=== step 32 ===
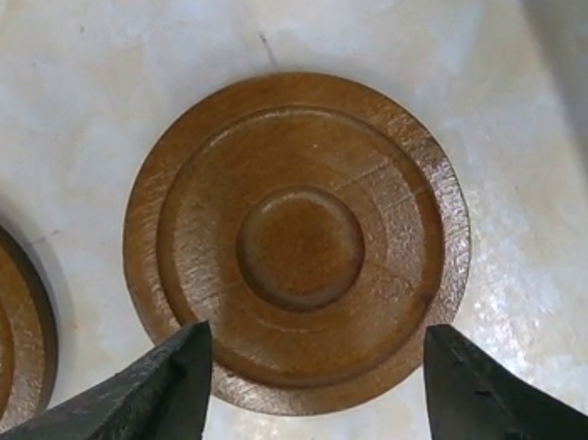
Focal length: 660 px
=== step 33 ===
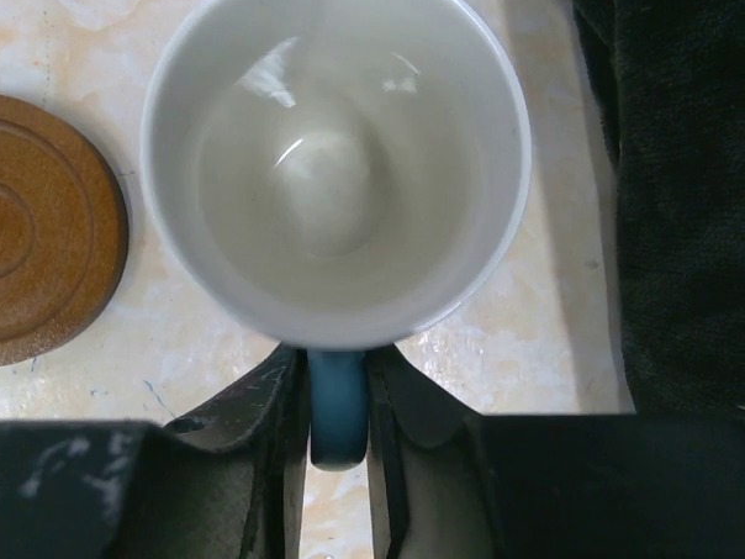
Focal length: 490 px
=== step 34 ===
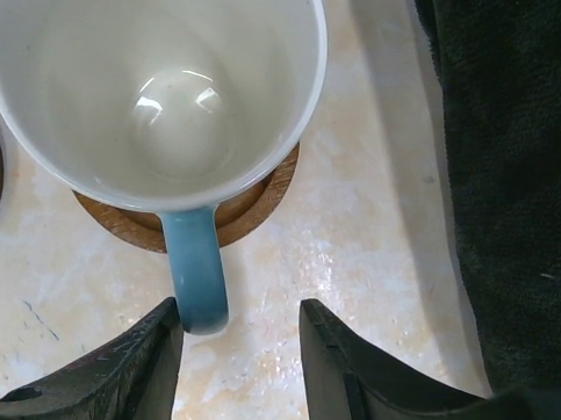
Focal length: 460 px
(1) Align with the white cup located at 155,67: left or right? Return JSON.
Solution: {"result": "left"}
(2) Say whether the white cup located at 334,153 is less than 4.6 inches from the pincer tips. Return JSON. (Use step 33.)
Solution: {"result": true}
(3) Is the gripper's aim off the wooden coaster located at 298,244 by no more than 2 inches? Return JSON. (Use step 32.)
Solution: {"result": true}
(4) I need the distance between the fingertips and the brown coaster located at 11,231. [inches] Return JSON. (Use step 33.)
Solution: {"result_in": 5.7}
